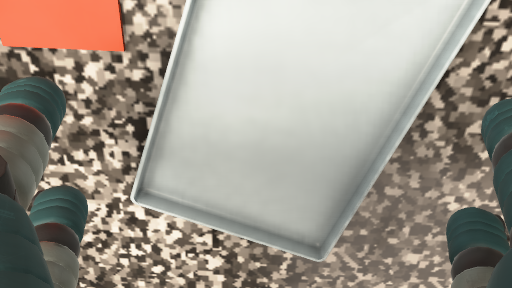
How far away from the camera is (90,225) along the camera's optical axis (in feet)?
0.729

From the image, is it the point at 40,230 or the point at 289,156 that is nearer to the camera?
the point at 40,230

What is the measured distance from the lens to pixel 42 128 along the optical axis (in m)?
0.100

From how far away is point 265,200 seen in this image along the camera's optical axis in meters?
0.206

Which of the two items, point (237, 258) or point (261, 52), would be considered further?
point (237, 258)

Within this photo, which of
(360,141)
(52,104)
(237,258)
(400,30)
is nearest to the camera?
(52,104)

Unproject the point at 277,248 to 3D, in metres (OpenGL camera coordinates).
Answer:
(0.011, -0.051, -0.207)

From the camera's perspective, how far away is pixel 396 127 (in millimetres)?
180

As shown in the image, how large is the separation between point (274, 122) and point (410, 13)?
0.226 ft

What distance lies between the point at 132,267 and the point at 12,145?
0.550ft

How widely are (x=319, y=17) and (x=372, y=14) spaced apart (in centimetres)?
2.0

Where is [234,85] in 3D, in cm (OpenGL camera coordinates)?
(-0.9, 2.5, -17.7)

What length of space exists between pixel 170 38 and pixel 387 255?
155mm

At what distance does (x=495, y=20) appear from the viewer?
0.162m

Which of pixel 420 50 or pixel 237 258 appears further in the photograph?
pixel 237 258

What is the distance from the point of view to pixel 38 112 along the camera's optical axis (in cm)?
10.2

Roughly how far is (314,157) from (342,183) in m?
0.020

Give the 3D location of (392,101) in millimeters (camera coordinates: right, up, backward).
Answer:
(57, 18, -177)

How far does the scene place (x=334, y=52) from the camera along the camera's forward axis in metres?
0.168

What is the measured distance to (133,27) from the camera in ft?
0.557

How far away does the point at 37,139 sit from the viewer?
0.093m

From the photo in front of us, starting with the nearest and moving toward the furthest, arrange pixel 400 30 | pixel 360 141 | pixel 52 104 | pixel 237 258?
pixel 52 104, pixel 400 30, pixel 360 141, pixel 237 258

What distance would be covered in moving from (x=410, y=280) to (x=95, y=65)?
19.5 cm
